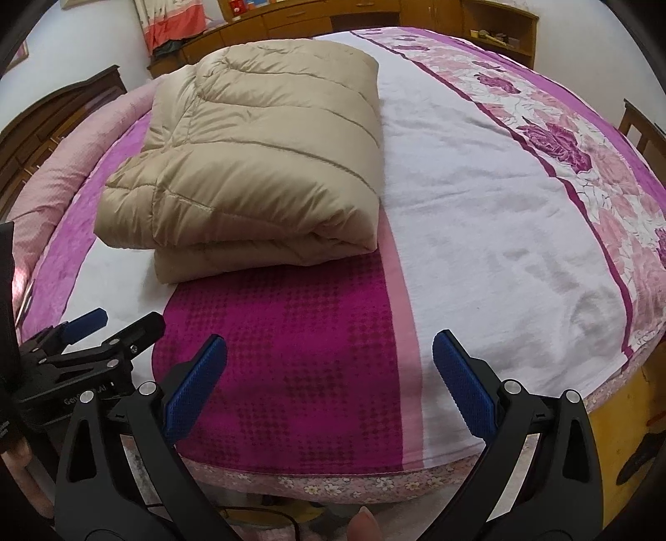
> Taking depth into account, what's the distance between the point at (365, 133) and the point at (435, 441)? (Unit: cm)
20.1 cm.
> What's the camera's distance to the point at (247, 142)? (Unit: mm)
134 mm.
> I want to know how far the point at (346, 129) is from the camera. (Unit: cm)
14.8 cm.
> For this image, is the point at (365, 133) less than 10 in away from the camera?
Yep.
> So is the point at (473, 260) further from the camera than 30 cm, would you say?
Nope.
